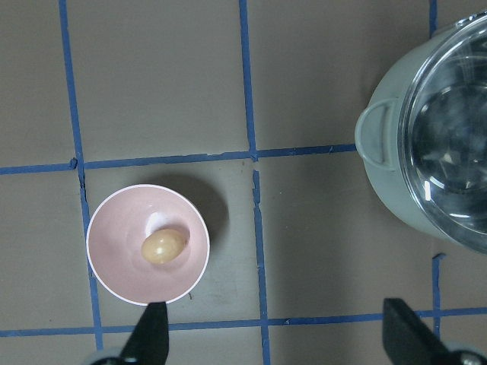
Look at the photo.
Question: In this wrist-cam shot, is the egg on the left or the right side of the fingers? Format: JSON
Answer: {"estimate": "left"}

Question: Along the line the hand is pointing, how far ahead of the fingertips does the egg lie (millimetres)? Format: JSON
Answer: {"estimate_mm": 287}

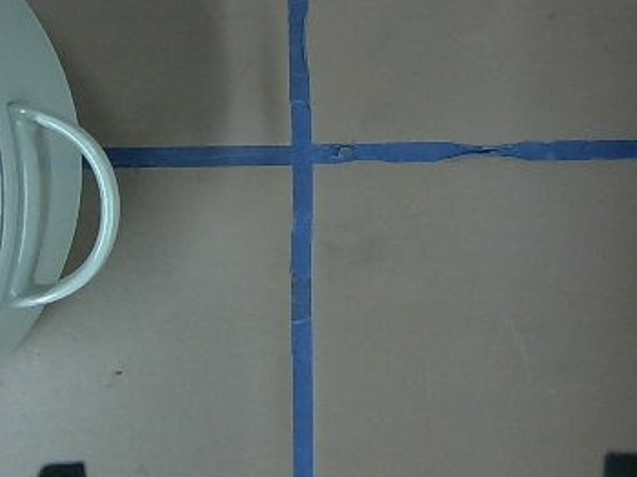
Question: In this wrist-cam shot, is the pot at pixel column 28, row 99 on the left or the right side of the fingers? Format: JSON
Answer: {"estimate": "left"}

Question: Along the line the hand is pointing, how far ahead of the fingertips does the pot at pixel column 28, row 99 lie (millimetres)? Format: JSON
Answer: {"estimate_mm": 163}

